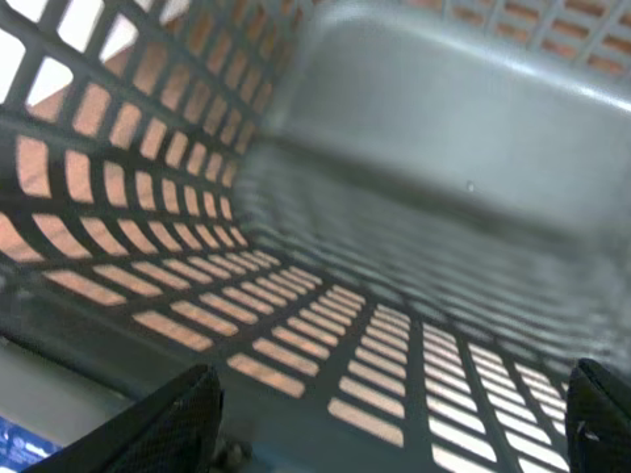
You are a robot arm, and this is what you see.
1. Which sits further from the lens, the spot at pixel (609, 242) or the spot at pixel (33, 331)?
the spot at pixel (609, 242)
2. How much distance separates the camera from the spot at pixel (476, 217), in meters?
0.329 m
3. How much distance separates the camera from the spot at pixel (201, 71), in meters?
0.276 m
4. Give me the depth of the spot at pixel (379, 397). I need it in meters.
0.161 m
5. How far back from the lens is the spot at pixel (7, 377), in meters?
0.111 m
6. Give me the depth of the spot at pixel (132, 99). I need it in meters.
0.238 m
